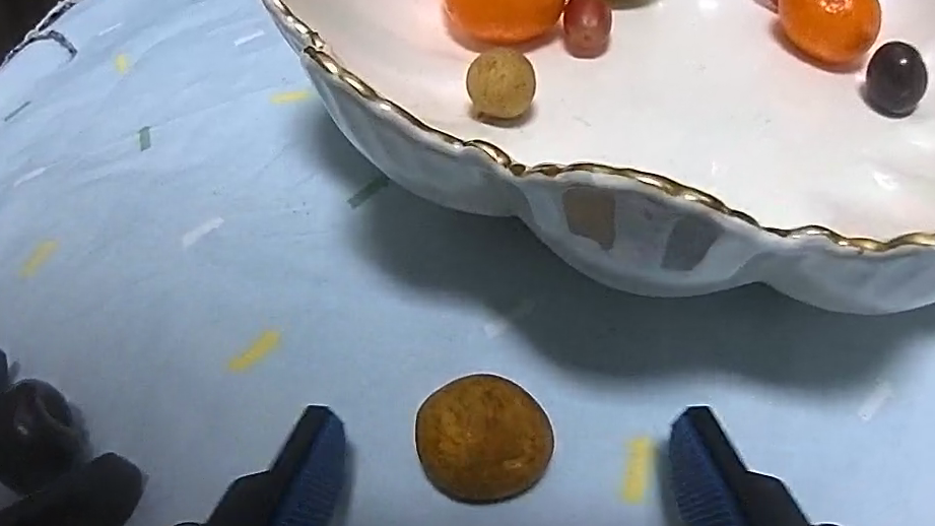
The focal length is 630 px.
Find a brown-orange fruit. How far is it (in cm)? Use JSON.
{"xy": [485, 451], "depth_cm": 11.4}
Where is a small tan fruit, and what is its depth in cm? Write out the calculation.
Location: (501, 85)
Edges: (501, 48), (501, 122)
Apparent size = 122 − 48 = 74 px
Actual size ≈ 2.3 cm
Distance = focal length × actual size / apparent size = 630 × 2.3 / 74 = 19.6 cm
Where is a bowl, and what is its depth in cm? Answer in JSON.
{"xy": [702, 238], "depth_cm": 9.4}
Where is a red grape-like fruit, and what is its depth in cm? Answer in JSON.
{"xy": [587, 24], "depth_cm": 21.3}
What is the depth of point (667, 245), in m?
0.099
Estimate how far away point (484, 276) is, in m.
0.164
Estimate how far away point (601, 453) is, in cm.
13.1
